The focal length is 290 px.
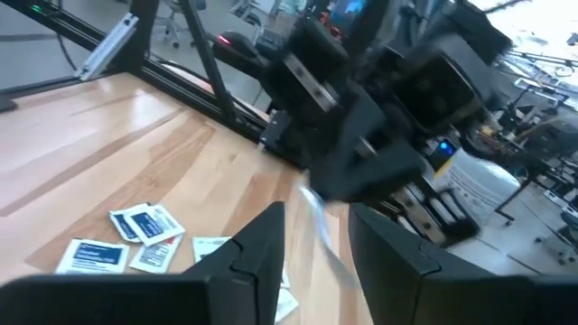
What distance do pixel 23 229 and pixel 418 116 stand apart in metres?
0.35

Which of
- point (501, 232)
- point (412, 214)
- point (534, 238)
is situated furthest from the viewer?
point (534, 238)

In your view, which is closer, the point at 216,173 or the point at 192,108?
the point at 216,173

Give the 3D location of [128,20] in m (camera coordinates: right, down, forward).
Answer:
(-0.291, -0.260, 0.528)

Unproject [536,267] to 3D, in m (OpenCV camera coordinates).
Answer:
(2.941, 1.239, 3.452)

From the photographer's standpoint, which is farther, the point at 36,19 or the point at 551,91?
the point at 551,91

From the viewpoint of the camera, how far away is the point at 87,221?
297 millimetres

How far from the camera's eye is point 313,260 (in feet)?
1.37

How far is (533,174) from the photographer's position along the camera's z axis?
404.5cm

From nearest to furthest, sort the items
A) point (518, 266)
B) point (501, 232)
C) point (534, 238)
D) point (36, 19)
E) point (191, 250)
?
point (191, 250), point (36, 19), point (518, 266), point (501, 232), point (534, 238)

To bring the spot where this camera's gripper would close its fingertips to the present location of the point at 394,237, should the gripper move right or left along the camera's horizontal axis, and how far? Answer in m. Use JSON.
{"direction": "right", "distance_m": 0.017}

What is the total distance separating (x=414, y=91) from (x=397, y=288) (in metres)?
0.16

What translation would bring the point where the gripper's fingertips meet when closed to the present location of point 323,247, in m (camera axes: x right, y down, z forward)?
(0.043, 0.112, 0.344)

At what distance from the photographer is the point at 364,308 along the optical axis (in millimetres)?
392

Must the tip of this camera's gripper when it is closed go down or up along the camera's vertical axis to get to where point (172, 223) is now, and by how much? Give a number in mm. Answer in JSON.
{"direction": "down", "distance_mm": 53}

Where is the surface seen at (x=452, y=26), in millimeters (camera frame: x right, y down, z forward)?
(128, -107, 228)

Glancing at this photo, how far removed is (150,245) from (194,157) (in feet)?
0.62

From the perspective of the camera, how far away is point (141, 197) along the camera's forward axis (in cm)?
35.6

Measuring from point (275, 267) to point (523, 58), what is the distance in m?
6.04

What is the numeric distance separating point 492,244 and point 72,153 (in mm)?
4074

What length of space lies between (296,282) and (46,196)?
0.29 metres

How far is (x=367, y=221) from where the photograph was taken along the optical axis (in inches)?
3.45

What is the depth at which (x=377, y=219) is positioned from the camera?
89 mm

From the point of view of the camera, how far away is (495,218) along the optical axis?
4.25 meters

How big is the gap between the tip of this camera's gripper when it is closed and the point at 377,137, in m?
0.10

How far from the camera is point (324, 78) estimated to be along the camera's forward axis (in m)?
0.20

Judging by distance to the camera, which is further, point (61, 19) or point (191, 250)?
point (61, 19)
